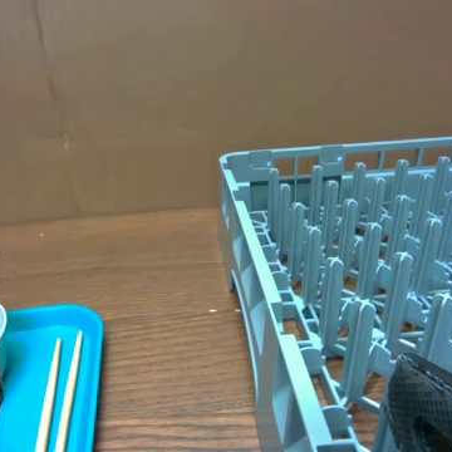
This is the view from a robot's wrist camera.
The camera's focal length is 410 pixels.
### If the teal tray at (44,324) were shoved to the left across the picture, would it head toward the middle or the edge?
The edge.

### In a selfie-style mirrored version of this photo, is the teal tray at (44,324) on the left side?
No.

